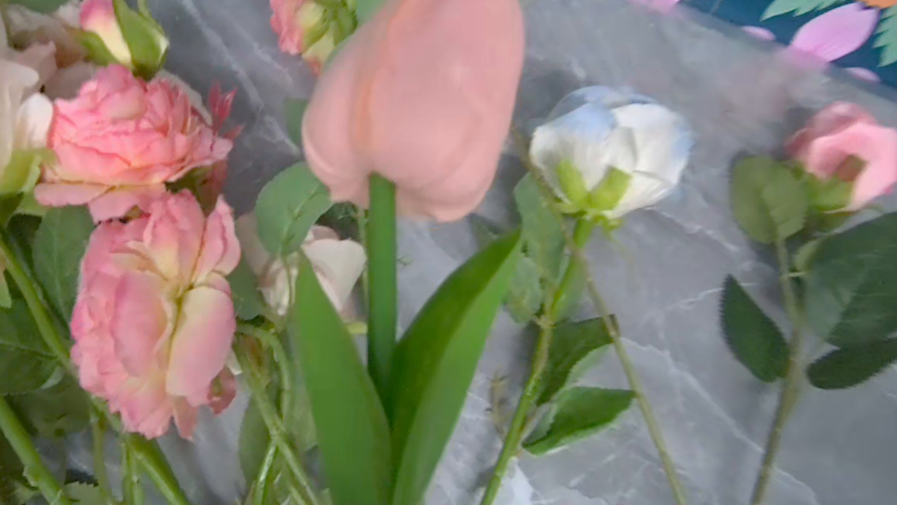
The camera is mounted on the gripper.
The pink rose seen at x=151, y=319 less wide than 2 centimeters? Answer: no
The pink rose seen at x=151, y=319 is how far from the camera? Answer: 15.7 centimeters
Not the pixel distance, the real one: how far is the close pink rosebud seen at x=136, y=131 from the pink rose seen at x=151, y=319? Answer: 5.9 centimeters
